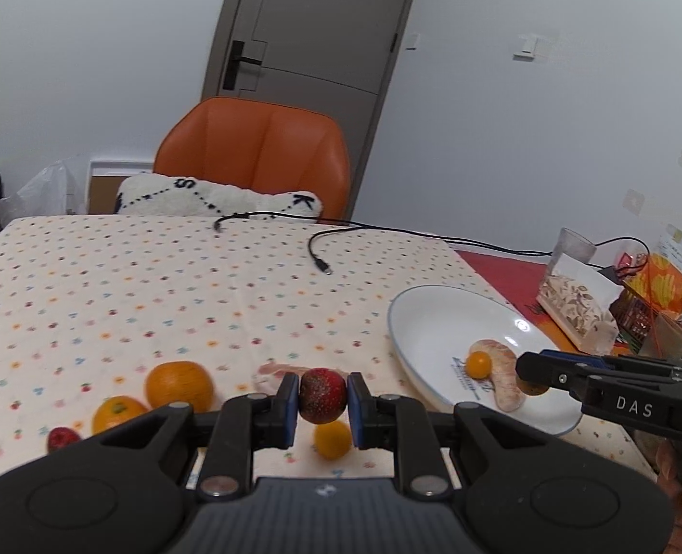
<question>Is the surface at [318, 121] in excess of 1900 mm from the lens? Answer yes or no.</question>
<answer>no</answer>
<question>What depth does the camera see the surface at [521, 112] at?</question>
<answer>980 mm</answer>
<question>Distance to the surface at [289, 90] exceeds distance to the surface at [415, 380] by how much?</question>
<answer>1272 mm</answer>
<question>Is the surface at [468, 107] further away from the camera than the surface at [320, 106]? Answer yes or no.</question>
<answer>no</answer>
<question>Is the surface at [202, 80] more distant from the camera than 900 mm? Answer yes or no.</question>
<answer>yes</answer>
<question>Let me check the distance from the surface at [468, 107] to the surface at [521, 112].</question>
<answer>259 mm</answer>
